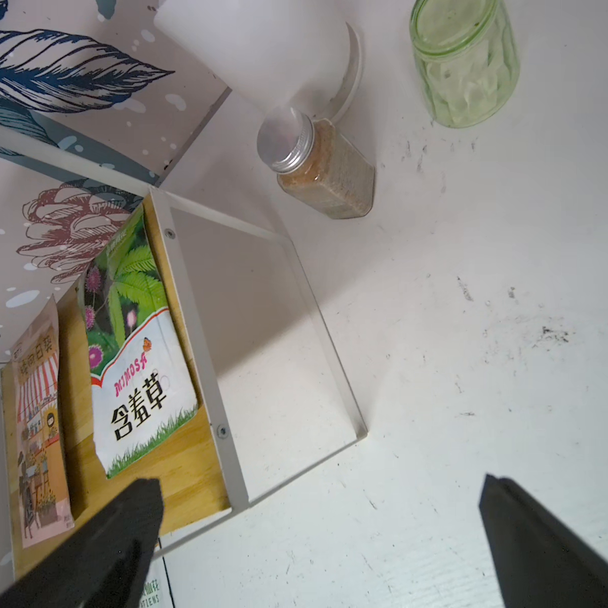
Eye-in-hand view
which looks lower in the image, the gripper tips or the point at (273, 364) the gripper tips
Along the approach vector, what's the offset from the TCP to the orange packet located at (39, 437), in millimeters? 148 mm
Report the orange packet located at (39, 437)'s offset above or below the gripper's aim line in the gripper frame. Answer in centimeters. down 14.0 cm
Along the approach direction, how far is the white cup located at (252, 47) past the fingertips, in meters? 0.246 m
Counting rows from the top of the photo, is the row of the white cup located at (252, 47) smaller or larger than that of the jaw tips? smaller
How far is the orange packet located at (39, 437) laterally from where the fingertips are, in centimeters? left 24.2 cm
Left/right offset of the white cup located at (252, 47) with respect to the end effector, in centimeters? left 5.3 cm
